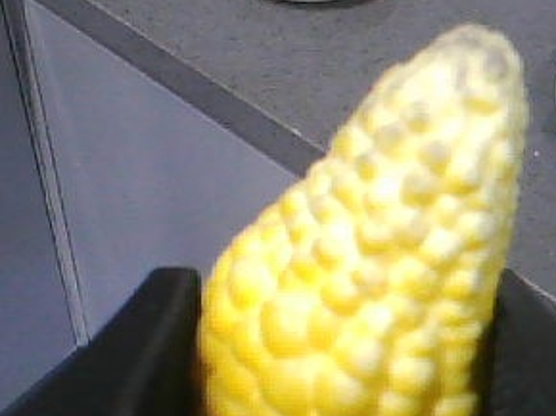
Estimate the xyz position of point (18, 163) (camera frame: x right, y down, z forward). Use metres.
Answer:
(-0.300, -0.053, 1.130)

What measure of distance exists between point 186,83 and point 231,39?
5.3cm

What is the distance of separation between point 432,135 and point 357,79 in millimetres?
683

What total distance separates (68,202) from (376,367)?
110.8cm

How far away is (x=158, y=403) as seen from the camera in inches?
3.94

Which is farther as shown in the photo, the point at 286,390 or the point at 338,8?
the point at 338,8

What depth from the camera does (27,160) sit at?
3.735 ft

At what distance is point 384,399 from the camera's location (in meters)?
0.101

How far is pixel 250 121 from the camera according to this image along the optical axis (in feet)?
2.529

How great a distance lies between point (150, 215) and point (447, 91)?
0.944m

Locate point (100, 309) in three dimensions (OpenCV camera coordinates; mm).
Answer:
(-236, 133, 1324)

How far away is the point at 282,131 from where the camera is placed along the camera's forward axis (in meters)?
0.747

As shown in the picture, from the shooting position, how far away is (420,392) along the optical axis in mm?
102

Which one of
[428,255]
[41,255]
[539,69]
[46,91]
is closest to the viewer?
[428,255]

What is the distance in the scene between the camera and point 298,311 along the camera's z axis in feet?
0.337

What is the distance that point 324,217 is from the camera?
0.104 metres

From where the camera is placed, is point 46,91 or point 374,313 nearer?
point 374,313

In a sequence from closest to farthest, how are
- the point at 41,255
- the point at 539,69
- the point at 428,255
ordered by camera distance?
the point at 428,255
the point at 539,69
the point at 41,255

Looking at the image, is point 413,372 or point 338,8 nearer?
point 413,372

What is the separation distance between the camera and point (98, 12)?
0.836m

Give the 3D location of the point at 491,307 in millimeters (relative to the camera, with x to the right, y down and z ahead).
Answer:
(24, 11, 107)

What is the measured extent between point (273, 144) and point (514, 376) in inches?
26.45

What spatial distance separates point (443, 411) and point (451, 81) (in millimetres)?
35
